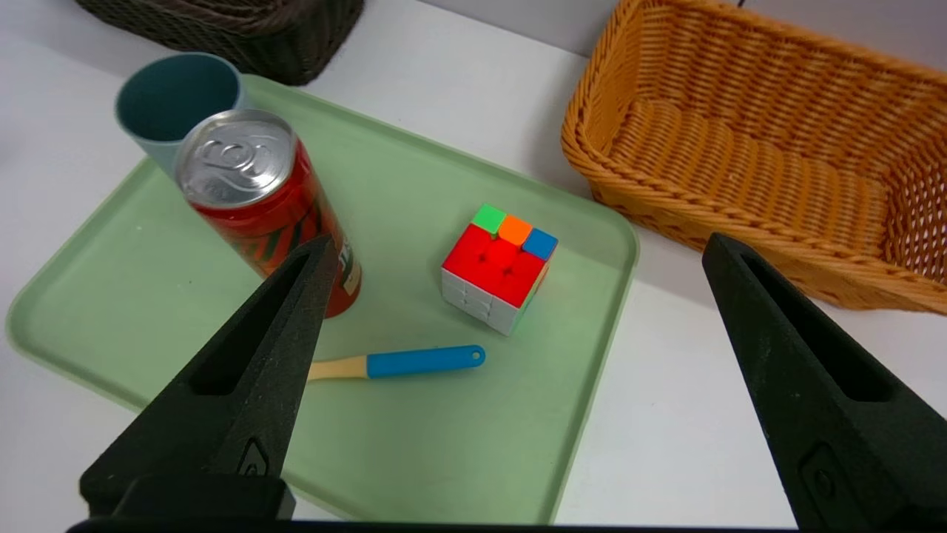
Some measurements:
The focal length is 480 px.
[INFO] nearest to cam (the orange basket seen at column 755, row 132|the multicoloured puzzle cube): The multicoloured puzzle cube.
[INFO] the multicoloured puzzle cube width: 5.8 cm.
